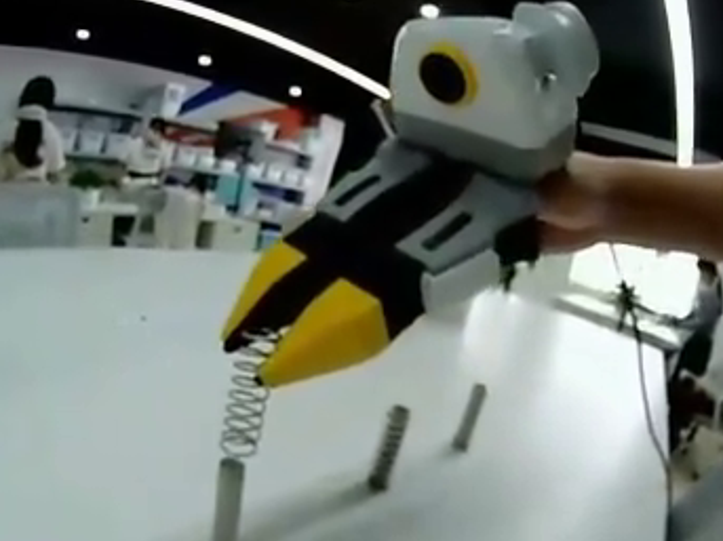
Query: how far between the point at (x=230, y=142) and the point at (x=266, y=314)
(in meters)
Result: Somewhere around 4.233 m.
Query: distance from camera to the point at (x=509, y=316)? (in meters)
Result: That's 1.228 m.
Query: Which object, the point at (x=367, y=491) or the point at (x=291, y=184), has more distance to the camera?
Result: The more distant is the point at (x=291, y=184).
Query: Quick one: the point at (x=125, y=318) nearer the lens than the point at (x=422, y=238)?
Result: no
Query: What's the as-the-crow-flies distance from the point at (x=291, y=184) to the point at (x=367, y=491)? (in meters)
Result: It comes to 5.690 m.
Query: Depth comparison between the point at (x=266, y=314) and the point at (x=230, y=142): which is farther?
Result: The point at (x=230, y=142) lies farther out.
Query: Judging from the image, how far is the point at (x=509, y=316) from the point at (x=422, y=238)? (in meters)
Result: Approximately 1.142 m.
